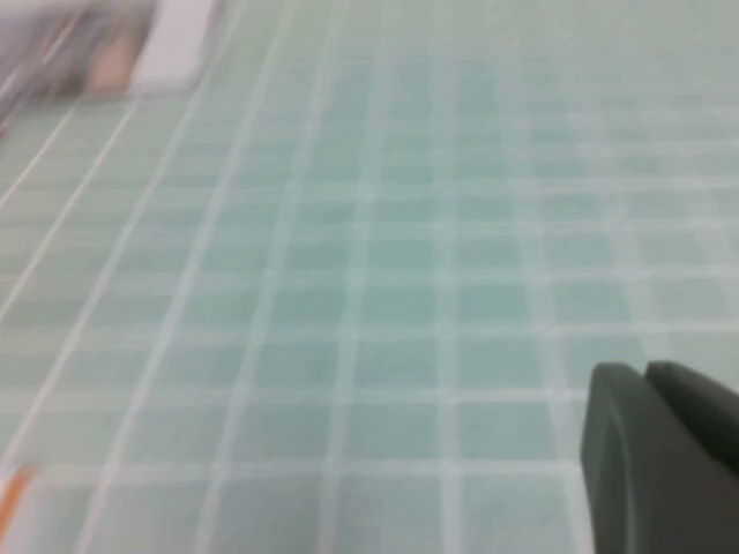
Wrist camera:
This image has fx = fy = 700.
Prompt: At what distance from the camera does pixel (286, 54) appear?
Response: 628 mm or so.

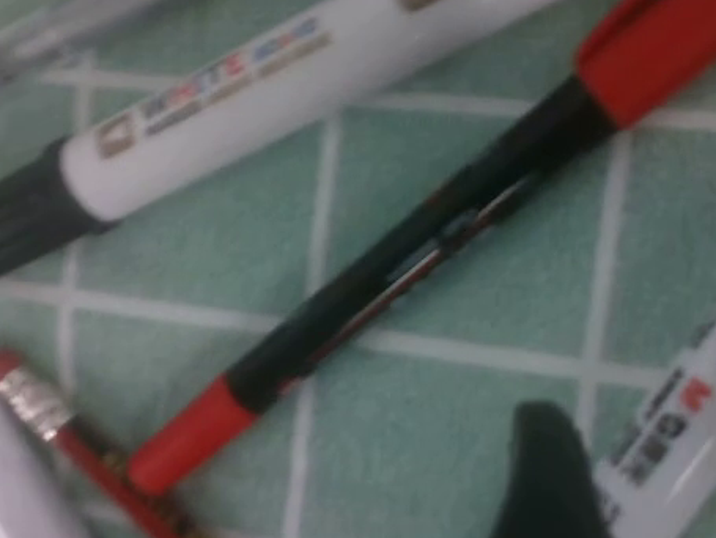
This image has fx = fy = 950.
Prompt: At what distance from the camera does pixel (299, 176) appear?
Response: 177 mm or so.

